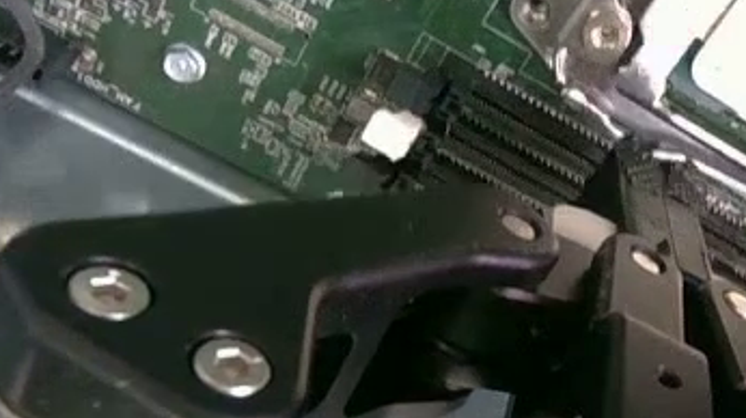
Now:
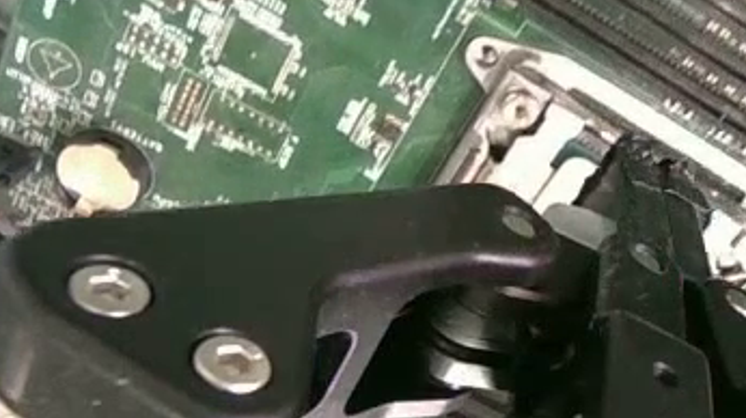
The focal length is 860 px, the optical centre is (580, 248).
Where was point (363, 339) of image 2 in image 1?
on the gripper
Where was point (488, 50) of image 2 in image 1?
out of view
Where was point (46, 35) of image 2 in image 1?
out of view
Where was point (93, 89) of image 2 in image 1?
out of view
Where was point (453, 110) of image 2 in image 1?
out of view
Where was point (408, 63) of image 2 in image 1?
out of view
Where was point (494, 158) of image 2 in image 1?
out of view
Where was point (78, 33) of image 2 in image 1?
out of view
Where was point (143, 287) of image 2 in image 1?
on the gripper
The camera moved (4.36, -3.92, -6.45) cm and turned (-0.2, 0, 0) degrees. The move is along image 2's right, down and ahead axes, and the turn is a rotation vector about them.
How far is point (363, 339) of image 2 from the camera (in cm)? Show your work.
Match in image 1: it moves with the camera, so can't triangulate
Depth by eye ~ 9.3 cm
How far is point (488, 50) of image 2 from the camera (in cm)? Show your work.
Match in image 1: out of view, so can't triangulate
Depth by eye ~ 19.8 cm
